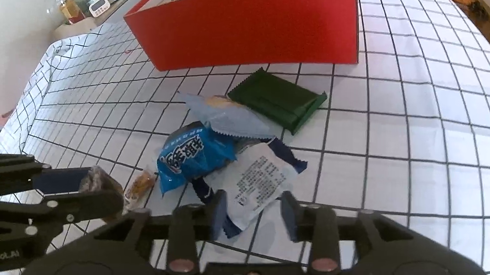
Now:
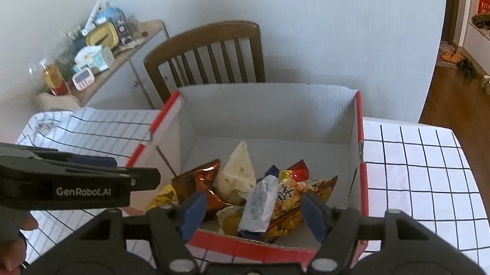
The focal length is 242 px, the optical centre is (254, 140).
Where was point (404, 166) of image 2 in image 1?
[401, 7]
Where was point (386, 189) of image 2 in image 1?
[385, 17]
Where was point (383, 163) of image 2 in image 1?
[380, 4]
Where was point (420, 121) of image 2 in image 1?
hidden
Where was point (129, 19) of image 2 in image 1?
out of view
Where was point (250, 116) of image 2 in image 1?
out of view
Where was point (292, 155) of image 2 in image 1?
hidden
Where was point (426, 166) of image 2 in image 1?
[423, 10]
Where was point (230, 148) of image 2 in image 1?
hidden
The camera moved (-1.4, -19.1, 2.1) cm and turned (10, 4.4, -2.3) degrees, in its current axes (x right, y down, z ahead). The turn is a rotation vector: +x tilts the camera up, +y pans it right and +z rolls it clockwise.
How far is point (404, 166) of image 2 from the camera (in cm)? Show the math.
Same point in image 1: (401, 7)
Lens distortion: too large to triangulate
Estimated depth ≈ 32.4 cm
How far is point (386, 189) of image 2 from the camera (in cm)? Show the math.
Same point in image 1: (385, 17)
Lens distortion: too large to triangulate
Estimated depth ≈ 30.6 cm
